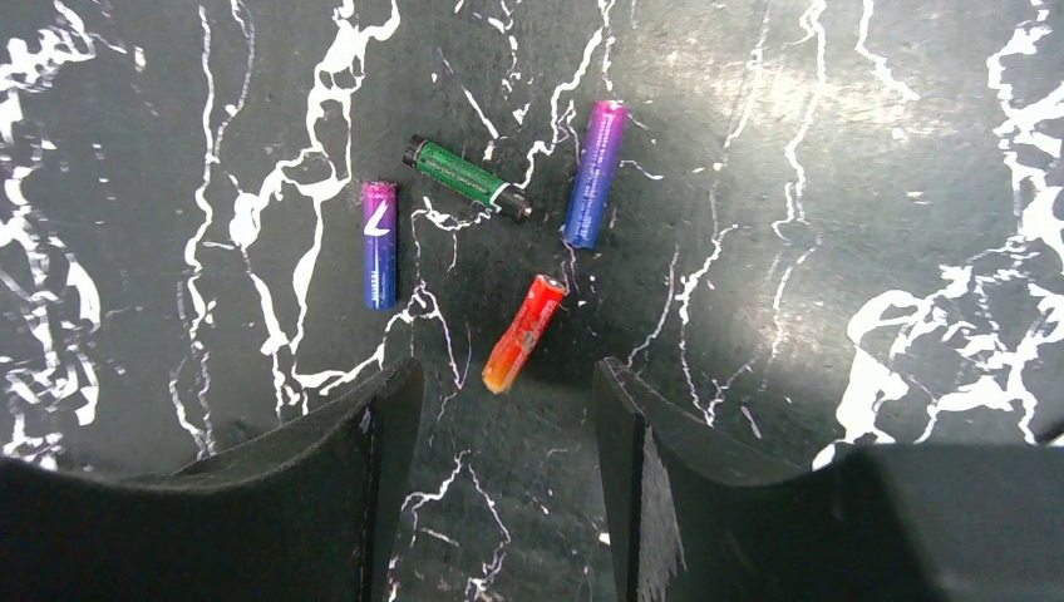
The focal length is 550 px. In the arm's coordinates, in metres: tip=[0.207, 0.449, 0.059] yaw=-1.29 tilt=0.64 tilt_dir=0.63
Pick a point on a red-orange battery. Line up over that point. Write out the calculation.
Red-orange battery: at (545, 295)
Spot straight below the gripper: (529, 336)
Offset right in the image ≈ 0.004 m
Offset up in the image ≈ 0.014 m
Image right, in the arm's axes = (cos(yaw), sin(yaw)) = (cos(-1.29), sin(-1.29)) = (0.277, -0.961)
Image up, in the arm's axes = (-sin(yaw), cos(yaw)) = (0.961, 0.277)
Move = offset right × image right + offset up × image up = 0.004 × (0.277, -0.961) + 0.014 × (0.961, 0.277) = (0.015, 0.000) m
Goal = tip + move = (0.207, 0.449) + (0.015, 0.000) = (0.222, 0.449) m
Length of the move = √(0.015² + 0.000²) = 0.015 m
Lined up before the move (within 0.02 m)? 0.015 < 0.02, so yes
